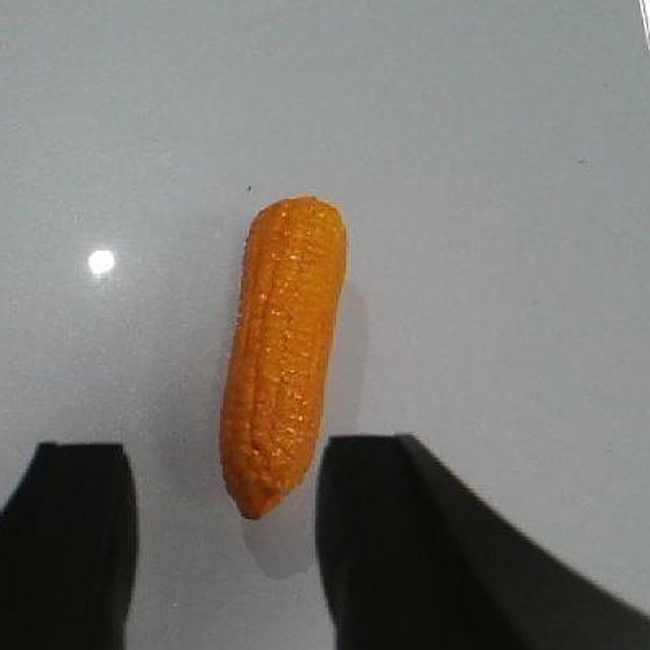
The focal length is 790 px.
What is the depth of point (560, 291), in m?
0.360
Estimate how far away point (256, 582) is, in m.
0.307
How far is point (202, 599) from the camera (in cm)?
30.5
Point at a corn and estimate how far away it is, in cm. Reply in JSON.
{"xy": [291, 282], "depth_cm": 32.0}
